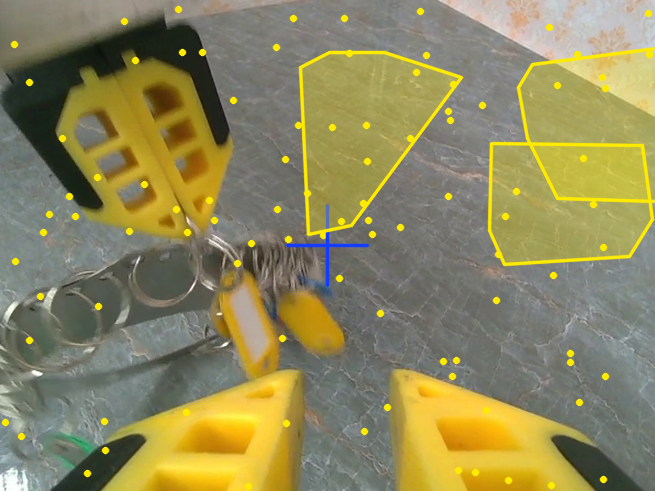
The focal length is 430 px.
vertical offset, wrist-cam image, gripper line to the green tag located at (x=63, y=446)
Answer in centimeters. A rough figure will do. 13 cm down
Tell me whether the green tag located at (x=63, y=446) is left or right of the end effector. left
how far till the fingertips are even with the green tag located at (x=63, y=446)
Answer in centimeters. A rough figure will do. 8 cm
